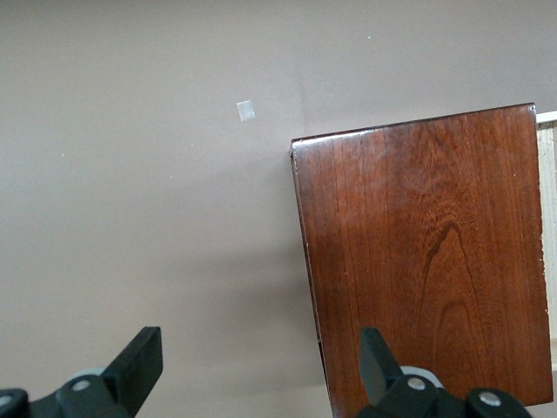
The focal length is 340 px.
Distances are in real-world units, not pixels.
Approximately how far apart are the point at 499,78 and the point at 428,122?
307 millimetres

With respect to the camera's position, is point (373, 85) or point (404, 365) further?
point (373, 85)

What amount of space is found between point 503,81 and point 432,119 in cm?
30.6

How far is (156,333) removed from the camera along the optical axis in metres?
0.146

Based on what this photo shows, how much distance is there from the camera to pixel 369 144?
349 mm

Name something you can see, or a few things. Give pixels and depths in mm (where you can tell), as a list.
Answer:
- drawer (548, 219)
- dark wooden box (426, 262): 365 mm

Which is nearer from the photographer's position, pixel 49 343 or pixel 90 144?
pixel 90 144

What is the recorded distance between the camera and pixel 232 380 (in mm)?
602

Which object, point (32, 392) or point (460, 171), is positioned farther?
point (32, 392)

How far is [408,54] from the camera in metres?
0.537

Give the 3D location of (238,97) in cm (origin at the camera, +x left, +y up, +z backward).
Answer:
(7.0, 18.6, -54.3)

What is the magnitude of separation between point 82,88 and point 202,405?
0.582 meters

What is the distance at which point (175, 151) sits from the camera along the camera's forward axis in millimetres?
553

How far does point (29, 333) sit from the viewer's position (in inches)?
23.24

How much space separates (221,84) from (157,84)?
104 millimetres

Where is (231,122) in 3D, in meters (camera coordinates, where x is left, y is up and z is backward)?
(0.080, 0.147, -0.548)

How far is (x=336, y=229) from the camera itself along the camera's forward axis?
0.360 meters

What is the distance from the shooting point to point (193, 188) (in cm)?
56.1
